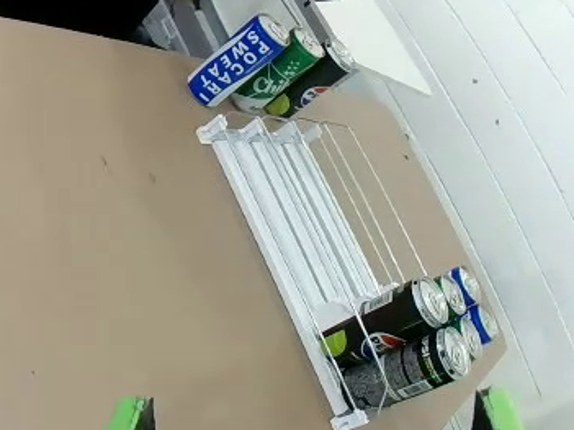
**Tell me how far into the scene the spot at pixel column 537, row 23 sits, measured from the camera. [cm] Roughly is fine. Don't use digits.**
one hundred ninety-three centimetres

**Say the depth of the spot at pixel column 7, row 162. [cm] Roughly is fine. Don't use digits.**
forty-five centimetres

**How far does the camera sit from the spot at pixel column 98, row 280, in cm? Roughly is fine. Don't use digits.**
forty-seven centimetres

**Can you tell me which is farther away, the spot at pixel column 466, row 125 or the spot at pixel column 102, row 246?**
the spot at pixel column 466, row 125

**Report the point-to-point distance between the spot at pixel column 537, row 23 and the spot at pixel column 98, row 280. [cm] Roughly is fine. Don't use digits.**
one hundred ninety-six centimetres

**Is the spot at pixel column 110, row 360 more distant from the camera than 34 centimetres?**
yes

